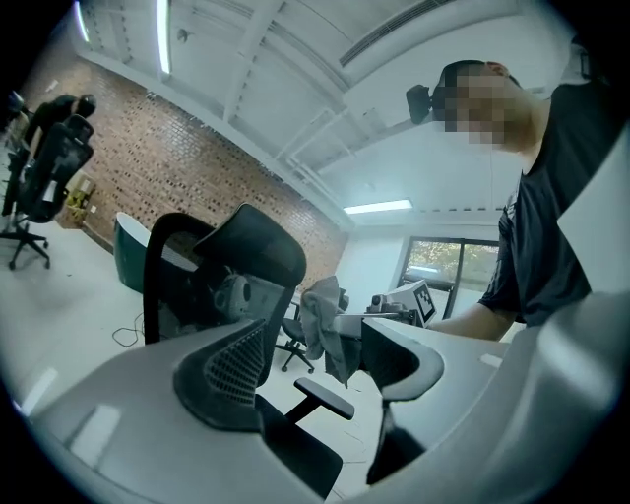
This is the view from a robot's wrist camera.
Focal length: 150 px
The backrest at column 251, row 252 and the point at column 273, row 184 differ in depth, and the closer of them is the backrest at column 251, row 252.
